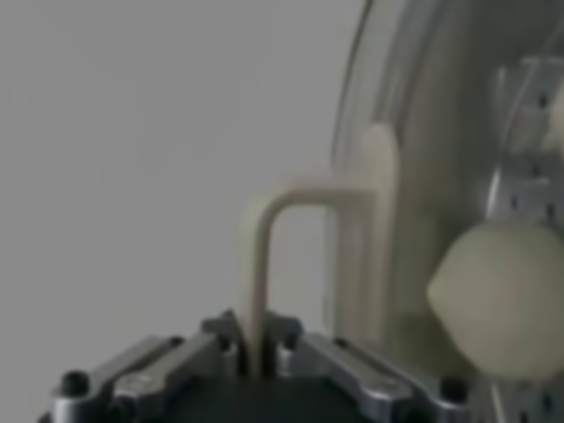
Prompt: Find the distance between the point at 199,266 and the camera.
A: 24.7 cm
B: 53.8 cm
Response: B: 53.8 cm

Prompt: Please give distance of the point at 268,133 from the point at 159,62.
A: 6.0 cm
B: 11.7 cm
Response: B: 11.7 cm

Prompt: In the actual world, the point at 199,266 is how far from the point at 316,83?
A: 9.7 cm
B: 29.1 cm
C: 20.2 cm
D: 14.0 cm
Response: C: 20.2 cm

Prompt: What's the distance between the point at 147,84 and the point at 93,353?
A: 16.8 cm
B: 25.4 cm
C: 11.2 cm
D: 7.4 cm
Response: B: 25.4 cm

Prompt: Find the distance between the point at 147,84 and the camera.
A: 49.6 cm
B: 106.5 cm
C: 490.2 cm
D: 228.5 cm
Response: A: 49.6 cm

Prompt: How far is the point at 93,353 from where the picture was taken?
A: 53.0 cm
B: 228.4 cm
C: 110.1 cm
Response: A: 53.0 cm

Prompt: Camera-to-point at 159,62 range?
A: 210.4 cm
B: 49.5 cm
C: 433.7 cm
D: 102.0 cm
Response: B: 49.5 cm

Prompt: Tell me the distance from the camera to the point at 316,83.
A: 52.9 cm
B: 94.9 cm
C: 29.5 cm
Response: A: 52.9 cm

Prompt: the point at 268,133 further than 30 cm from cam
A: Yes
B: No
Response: A: Yes

